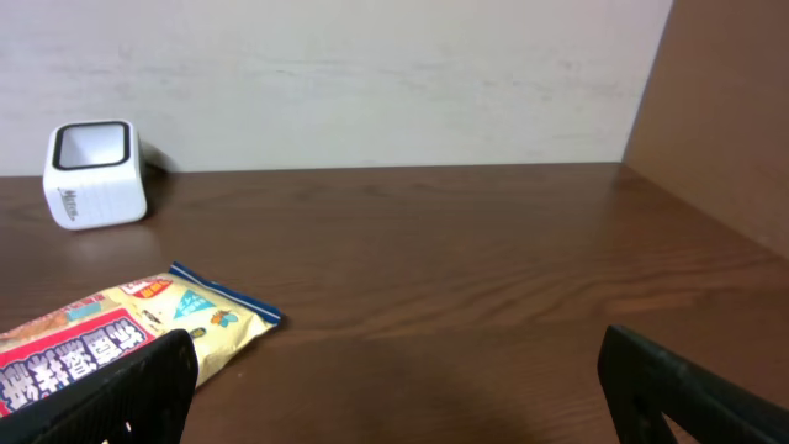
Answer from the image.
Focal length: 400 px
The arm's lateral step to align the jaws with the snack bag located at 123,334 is 17.6 centimetres left.
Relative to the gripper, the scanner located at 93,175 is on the left.
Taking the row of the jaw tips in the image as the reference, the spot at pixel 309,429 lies below it.
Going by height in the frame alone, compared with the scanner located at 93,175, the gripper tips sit lower.
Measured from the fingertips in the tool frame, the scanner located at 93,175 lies 30.8 centimetres left, 5.6 centimetres down and 31.5 centimetres forward.
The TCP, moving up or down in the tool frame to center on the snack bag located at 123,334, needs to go 10.5 centimetres down.
